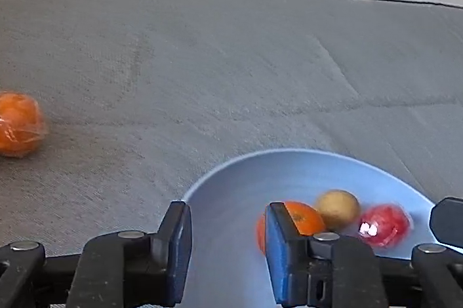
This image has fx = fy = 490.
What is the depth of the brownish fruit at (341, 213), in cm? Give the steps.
Real size ≈ 2.5 cm
Edges: (328, 190), (349, 226)
Size in pixels = √((349 − 328)² + (226 − 190)²) = 42 px
Distance from the camera = focal length × real size / size in pixels = 490 × 2.5 / 42 = 29.2 cm
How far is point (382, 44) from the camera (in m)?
0.526
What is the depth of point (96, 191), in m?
0.273
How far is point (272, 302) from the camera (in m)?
0.240
